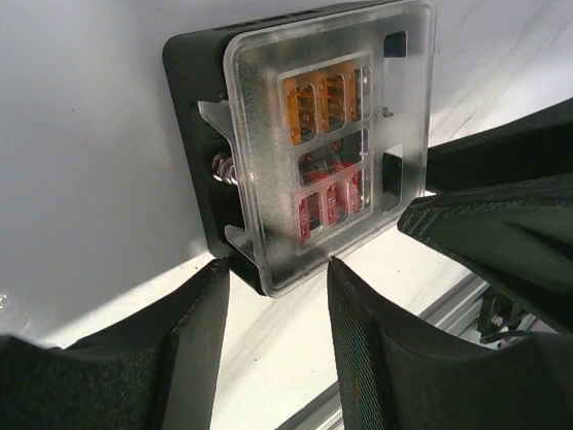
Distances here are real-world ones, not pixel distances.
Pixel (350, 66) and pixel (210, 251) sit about 8 centimeters from each other.
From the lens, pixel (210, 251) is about 15 centimeters away.
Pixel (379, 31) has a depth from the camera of 12 centimeters.
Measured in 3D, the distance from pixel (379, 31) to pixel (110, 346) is 11 centimeters.
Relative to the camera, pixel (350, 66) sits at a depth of 12 centimeters.
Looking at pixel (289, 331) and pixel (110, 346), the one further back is pixel (289, 331).
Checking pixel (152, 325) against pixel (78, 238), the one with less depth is pixel (152, 325).
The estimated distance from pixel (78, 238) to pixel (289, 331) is 12 centimeters.
